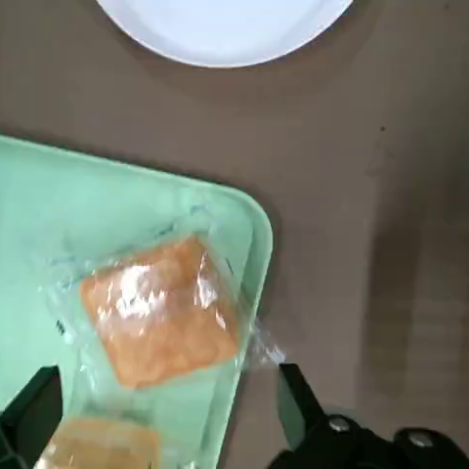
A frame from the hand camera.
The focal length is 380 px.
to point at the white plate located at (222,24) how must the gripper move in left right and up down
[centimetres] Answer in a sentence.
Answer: Shift it 2.6 cm right and 17.6 cm up.
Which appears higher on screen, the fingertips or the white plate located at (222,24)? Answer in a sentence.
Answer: In the camera image, the white plate located at (222,24) appears higher than the fingertips.
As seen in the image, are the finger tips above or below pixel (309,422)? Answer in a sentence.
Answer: In the image, the finger tips are above pixel (309,422).
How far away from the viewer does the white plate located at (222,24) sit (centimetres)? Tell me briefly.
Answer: Around 23.4 cm.
